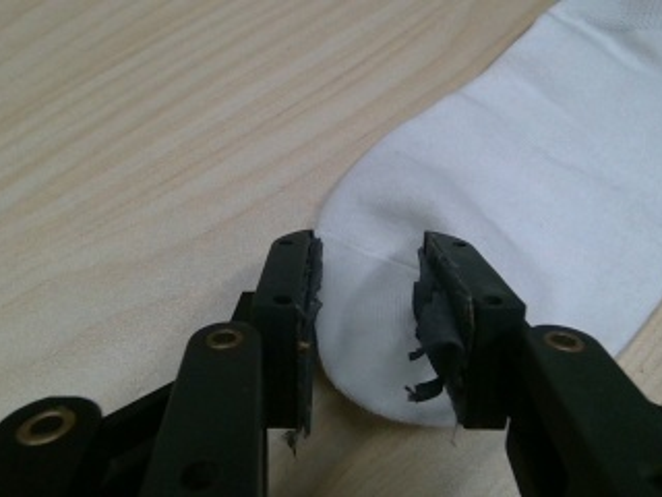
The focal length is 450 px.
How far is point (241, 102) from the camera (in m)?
0.140
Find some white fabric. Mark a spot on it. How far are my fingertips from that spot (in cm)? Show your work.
Where the fingertips would meet: at (369, 278), depth ≈ 11.4 cm
White fabric: at (582, 162), depth ≈ 13.0 cm
Forward = object depth − fingertip depth = 13.0 − 11.4 = 1.6 cm
Right of the fingertips ≈ 6.3 cm
Down from the fingertips ≈ -3.2 cm
Distance = √(forward² + right² + down²) = √(1.6² + 6.3² + (-3.2)²) = 7.2 cm
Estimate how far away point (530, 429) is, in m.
0.067
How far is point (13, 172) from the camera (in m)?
0.124
